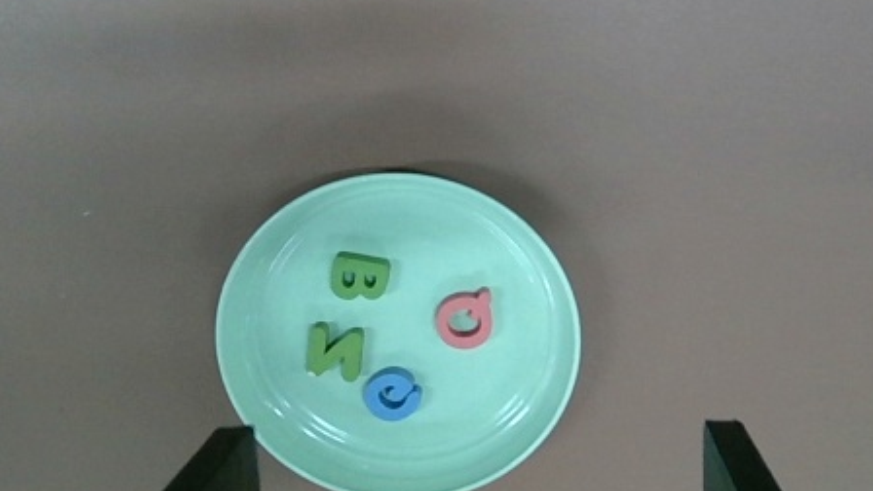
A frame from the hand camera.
(1) how far ahead of the gripper tips is the plate at column 283, row 375 along its axis
Solution: 10.2 inches
(2) Tell me whether the plate at column 283, row 375 is left or right of the end effector.
Solution: Left
